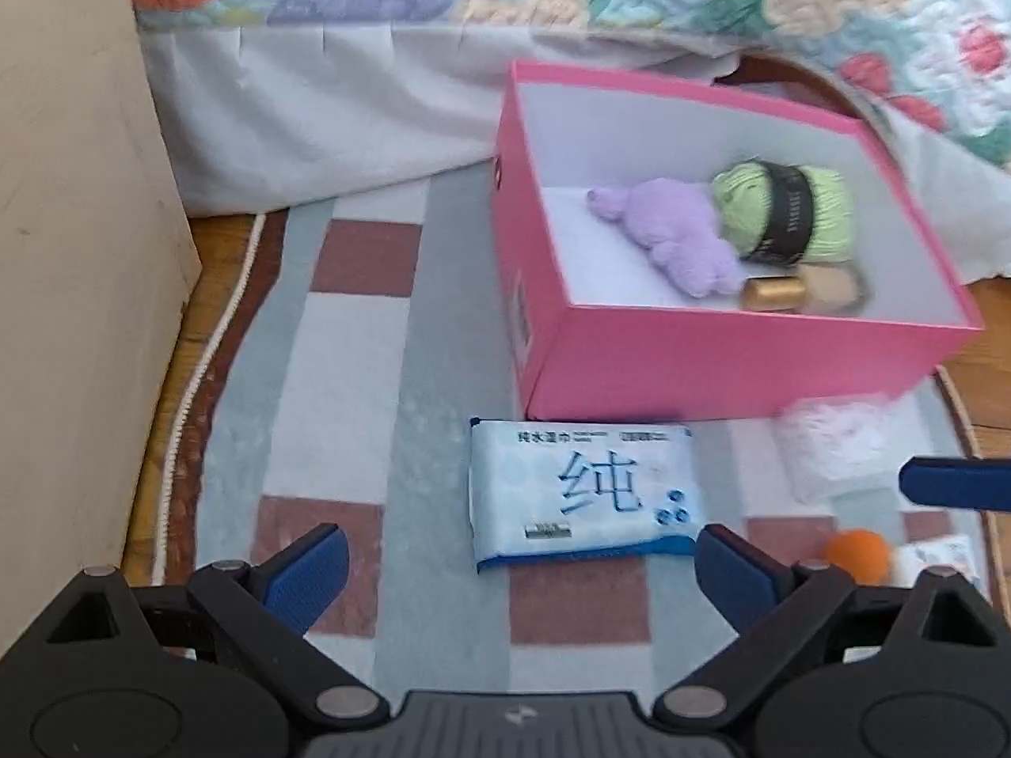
Q: Roughly how long would you say the white-and-blue wet wipes pack is?
[1] 0.083 meters
[2] 0.118 meters
[3] 0.042 meters
[4] 0.059 meters
A: [2] 0.118 meters
Q: Please estimate how far the purple plush near <667, 217> lies from the white-and-blue wet wipes pack near <549, 489>.
[1] 0.123 meters
[2] 0.210 meters
A: [2] 0.210 meters
Q: Depth estimate for the white-and-blue wet wipes pack, please.
[1] 0.147 meters
[2] 0.289 meters
[3] 0.075 meters
[4] 0.566 meters
A: [2] 0.289 meters
